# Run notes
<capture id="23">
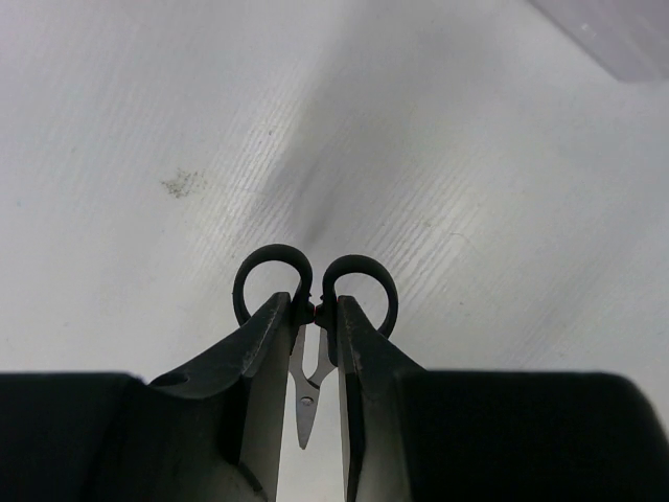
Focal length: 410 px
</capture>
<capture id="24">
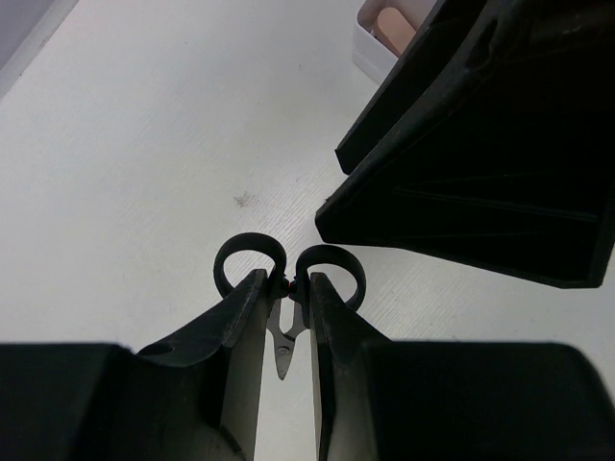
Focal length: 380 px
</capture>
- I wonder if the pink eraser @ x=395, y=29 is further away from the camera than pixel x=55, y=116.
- no
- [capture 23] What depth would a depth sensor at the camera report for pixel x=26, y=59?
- Pixel x=26, y=59 sits about 19.7 cm away.
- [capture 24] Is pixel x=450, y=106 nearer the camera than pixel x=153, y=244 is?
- yes
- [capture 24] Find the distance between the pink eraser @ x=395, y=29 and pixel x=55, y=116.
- 34.2 cm or so.
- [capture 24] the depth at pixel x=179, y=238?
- Roughly 37.8 cm.
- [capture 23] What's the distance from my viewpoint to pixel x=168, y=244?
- About 22.6 cm from the camera.
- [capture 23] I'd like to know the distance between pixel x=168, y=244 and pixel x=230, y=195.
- approx 4.6 cm
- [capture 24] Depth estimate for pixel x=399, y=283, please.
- Close to 36.9 cm.
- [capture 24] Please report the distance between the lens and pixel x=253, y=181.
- About 37.1 cm from the camera.
